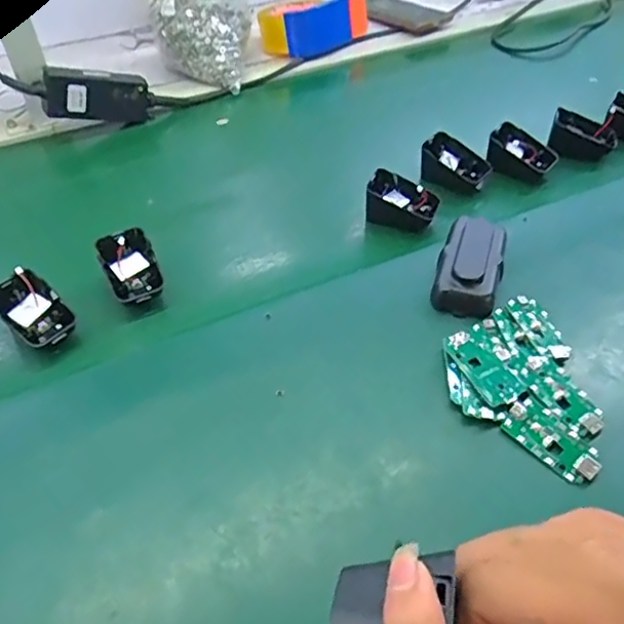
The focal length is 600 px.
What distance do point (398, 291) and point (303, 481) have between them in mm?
188

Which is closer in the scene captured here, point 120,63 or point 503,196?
point 503,196

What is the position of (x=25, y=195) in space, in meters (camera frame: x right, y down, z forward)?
(-0.357, -0.145, 0.752)

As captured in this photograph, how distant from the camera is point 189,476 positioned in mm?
398

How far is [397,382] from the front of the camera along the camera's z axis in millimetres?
446

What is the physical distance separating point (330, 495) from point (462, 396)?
11.8cm

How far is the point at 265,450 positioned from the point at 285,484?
0.03 metres

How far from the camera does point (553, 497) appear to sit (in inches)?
15.27

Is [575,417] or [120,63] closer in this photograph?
[575,417]

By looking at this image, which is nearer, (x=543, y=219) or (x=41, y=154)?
(x=543, y=219)

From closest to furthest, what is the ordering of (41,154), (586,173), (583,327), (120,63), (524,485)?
(524,485) → (583,327) → (586,173) → (41,154) → (120,63)

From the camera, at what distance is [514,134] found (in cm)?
63.3

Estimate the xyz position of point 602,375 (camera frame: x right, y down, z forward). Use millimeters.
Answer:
(217, 47, 451)

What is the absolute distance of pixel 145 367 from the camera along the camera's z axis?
464 mm

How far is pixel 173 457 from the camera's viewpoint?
0.41m

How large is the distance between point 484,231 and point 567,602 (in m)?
0.40

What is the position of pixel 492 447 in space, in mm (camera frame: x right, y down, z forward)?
(122, 92, 409)

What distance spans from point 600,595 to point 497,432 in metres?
0.25

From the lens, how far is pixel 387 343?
468 mm

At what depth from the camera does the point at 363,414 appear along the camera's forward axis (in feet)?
1.42

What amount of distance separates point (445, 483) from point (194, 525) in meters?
0.16

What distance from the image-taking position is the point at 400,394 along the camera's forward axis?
0.44m

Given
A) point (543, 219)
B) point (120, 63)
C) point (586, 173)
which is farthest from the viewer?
point (120, 63)
